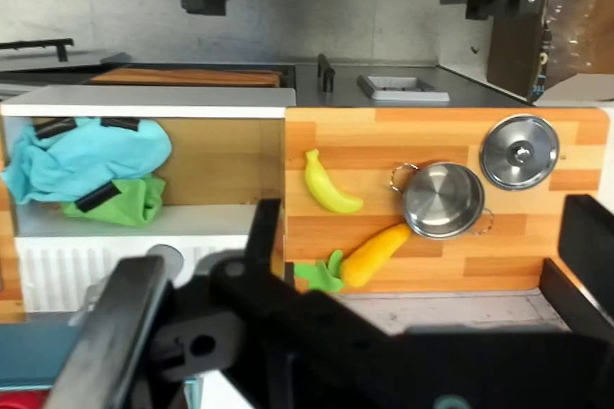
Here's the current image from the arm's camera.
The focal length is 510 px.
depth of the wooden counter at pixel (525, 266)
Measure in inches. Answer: Around 26.7 inches
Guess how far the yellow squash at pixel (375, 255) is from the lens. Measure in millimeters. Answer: Around 631 millimeters
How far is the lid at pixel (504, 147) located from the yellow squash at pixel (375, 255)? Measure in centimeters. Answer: Around 20.5 centimeters
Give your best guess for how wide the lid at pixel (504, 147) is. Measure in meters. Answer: Around 0.096 meters
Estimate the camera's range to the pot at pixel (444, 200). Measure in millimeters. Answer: Around 636 millimeters
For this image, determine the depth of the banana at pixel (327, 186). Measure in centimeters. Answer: Around 59.9 centimeters
